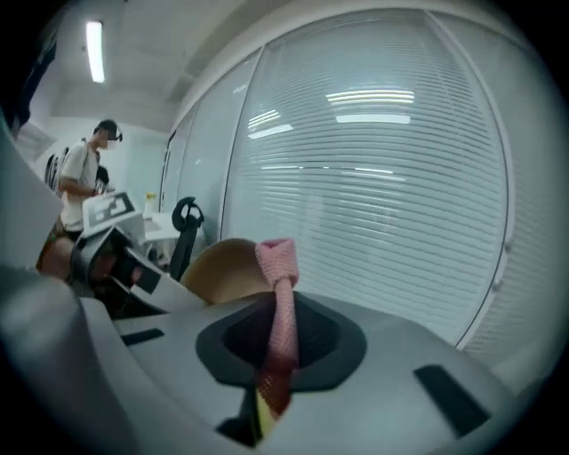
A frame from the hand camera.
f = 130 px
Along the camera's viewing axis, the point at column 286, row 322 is 3.2 in out.
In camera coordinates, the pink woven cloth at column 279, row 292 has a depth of 3.6 in.
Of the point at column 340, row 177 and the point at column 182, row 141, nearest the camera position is the point at column 340, row 177.
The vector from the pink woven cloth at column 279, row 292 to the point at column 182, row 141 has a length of 84.6 in.
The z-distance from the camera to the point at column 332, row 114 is 13.9 in.
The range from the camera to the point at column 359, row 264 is 13.3 in.
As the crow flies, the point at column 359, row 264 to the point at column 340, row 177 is 10.0 in.
